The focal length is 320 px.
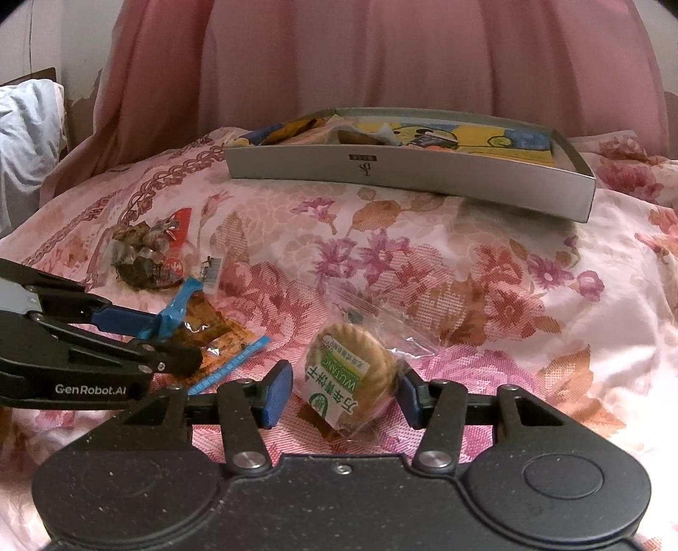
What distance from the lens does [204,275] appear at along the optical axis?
0.237 metres

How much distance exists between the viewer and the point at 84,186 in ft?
1.416

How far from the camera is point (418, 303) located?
0.655 ft

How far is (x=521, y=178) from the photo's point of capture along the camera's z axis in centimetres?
18.7

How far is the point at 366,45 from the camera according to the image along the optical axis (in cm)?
45.4

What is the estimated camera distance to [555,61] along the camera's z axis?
1.083 feet

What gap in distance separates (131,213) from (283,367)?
301mm

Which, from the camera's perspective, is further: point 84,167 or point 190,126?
point 190,126

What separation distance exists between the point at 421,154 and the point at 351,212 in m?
0.069

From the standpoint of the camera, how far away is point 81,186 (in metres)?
0.427

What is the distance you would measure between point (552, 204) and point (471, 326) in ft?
0.362

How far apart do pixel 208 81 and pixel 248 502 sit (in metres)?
0.701

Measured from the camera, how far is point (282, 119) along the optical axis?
586mm

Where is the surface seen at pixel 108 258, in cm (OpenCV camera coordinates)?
(-24.3, -3.4, 26.3)

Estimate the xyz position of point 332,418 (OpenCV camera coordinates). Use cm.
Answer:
(-0.5, 5.5, 13.0)

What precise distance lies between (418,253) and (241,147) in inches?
8.61

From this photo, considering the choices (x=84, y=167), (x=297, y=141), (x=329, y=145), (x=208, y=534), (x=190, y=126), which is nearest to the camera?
(x=208, y=534)

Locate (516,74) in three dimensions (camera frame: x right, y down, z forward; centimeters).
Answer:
(30.2, -37.7, 39.2)

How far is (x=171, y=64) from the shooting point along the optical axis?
45.5 cm

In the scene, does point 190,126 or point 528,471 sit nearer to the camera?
point 528,471

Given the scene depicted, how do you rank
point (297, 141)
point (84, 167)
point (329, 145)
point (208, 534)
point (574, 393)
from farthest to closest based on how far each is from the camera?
point (84, 167) > point (297, 141) > point (329, 145) > point (574, 393) > point (208, 534)

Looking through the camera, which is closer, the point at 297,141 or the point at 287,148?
the point at 287,148

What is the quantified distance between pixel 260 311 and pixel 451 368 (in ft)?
0.439
